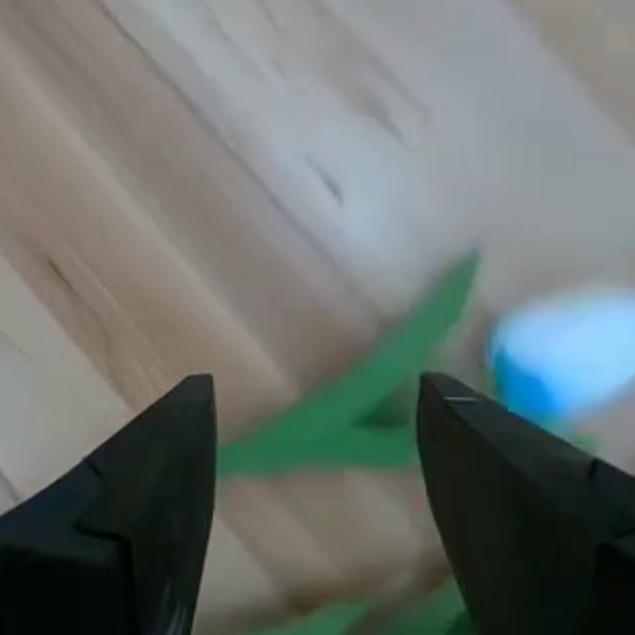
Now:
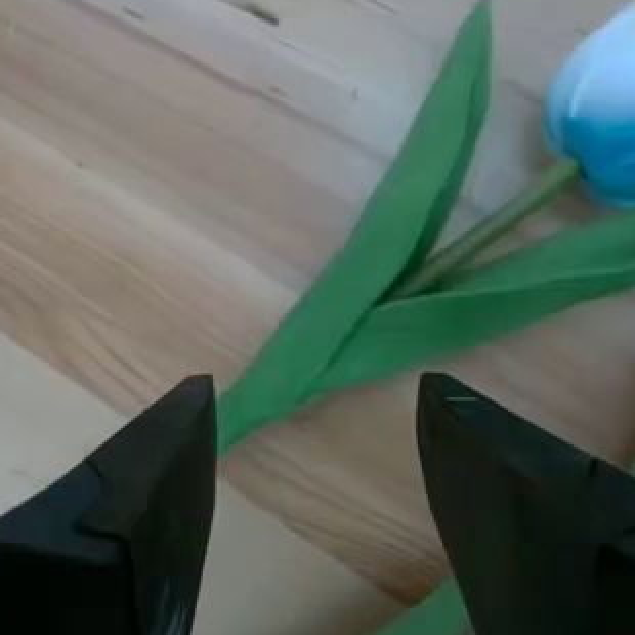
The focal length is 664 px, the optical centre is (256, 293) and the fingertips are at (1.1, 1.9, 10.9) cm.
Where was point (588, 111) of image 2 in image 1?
[516, 358]
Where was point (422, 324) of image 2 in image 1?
[371, 450]
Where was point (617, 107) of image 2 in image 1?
[530, 366]
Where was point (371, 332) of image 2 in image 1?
[340, 438]
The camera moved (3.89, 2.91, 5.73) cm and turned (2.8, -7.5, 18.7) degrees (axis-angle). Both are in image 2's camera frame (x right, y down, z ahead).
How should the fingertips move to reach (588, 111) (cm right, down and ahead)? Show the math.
Same point in image 1: (516, 358)
Lens distortion: small
With the camera's turn undone = (516, 358) rotated by (-2.8, 7.5, -18.7) degrees = (635, 288)
Parallax in y = 288 - 111 = 177 px
Pixels from centre = 288 - 293 = -5 px
Depth = (focal length * move down - pixels from centre * move ahead) / parallax = (664 * 2.91 - (-5) * 5.73) / 177 = (1932.24 - (-28.65)) / 177 = 1960.89 / 177 = 11.1 cm
Right of the camera = (x - centre x) * depth / focal length = (588 - 256) * 11.1 / 664 = 5.5 cm
Down from the camera = (y - centre y) * depth / focal length = (111 - 293) * 11.1 / 664 = -3.0 cm
Offset = (right, down, depth) - fingertips = (5.5, -3.0, 11.1) - (1.1, 1.9, 10.9) = (4.4, -4.9, 0.2) cm
Would closing now pinch that exact spot? no
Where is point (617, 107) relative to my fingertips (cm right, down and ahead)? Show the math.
Same point in image 1: (530, 366)
Lens distortion: small
With the camera's turn undone = (530, 366) rotated by (-2.8, 7.5, -18.7) degrees = (653, 291)
Parallax in y = 291 - 107 = 184 px
Pixels from centre = 291 - 293 = -2 px
Depth = (focal length * move down - pixels from centre * move ahead) / parallax = (664 * 2.91 - (-2) * 5.73) / 184 = (1932.24 - (-11.46)) / 184 = 1943.7 / 184 = 10.6 cm
Right of the camera = (x - centre x) * depth / focal length = (617 - 256) * 10.6 / 664 = 5.8 cm
Down from the camera = (y - centre y) * depth / focal length = (107 - 293) * 10.6 / 664 = -3.0 cm
Offset = (right, down, depth) - fingertips = (5.8, -3.0, 10.6) - (1.1, 1.9, 10.9) = (4.7, -4.9, -0.3) cm
Would closing now pinch that exact spot? no
